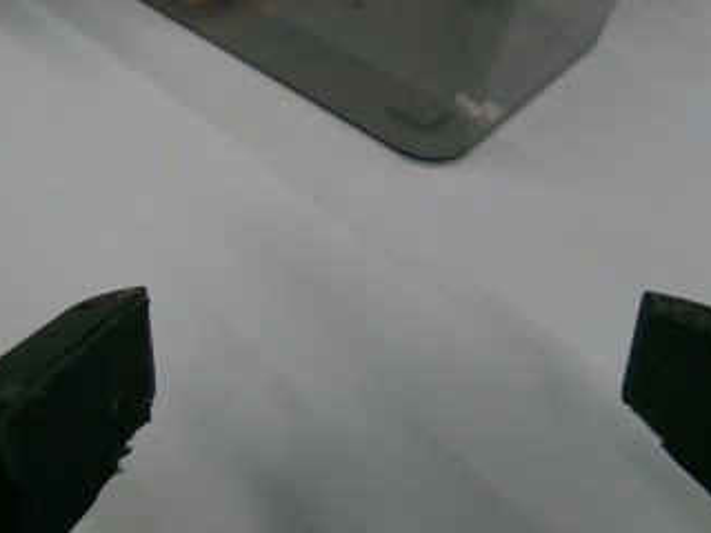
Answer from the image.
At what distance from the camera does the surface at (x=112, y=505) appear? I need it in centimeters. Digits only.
11.4

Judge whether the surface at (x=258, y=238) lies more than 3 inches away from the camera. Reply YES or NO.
YES

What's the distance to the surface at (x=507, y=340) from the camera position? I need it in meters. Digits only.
0.150

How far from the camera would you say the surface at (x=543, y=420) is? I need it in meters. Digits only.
0.136

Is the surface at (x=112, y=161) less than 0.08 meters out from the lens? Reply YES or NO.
NO

